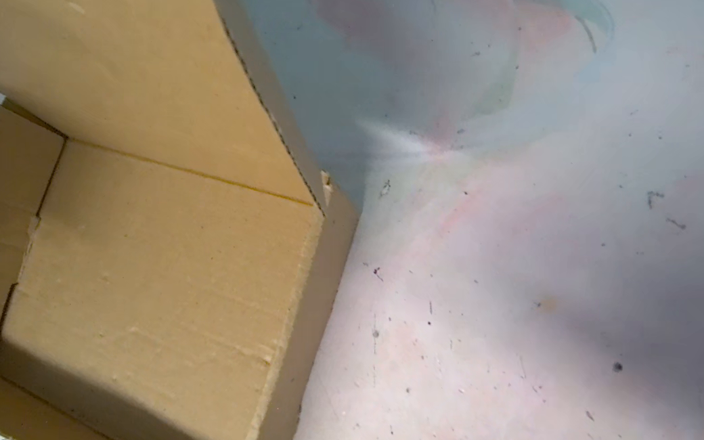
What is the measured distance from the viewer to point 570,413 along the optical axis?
170 millimetres

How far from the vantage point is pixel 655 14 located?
0.20 metres

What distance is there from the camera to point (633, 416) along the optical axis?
164mm

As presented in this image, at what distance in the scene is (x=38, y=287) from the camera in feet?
0.87

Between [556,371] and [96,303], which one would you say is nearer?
[556,371]

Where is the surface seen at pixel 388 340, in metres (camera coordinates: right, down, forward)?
(0.016, 0.051, 0.198)

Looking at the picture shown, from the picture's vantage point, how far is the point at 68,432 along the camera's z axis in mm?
222

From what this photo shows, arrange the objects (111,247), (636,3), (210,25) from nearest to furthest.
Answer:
(210,25) < (636,3) < (111,247)

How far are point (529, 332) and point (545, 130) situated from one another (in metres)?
0.08

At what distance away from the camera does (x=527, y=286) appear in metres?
0.19

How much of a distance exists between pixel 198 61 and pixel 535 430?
0.560 ft

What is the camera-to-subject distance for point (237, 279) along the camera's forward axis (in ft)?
0.74

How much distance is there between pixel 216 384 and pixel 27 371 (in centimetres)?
12.6

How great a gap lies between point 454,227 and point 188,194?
14.1 cm

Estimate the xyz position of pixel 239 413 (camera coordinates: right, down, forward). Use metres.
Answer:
(-0.053, 0.087, 0.209)

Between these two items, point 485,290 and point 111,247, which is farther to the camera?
point 111,247

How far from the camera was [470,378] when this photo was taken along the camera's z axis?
0.603 feet

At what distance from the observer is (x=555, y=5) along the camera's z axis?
0.21 meters

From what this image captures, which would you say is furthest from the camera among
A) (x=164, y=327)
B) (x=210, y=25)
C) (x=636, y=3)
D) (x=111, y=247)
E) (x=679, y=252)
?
(x=111, y=247)

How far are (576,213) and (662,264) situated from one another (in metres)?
0.04

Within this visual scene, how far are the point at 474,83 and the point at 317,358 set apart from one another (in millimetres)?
138

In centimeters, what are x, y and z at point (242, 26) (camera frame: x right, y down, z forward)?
(-2.9, -4.7, 12.6)

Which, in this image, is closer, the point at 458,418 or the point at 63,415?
the point at 458,418
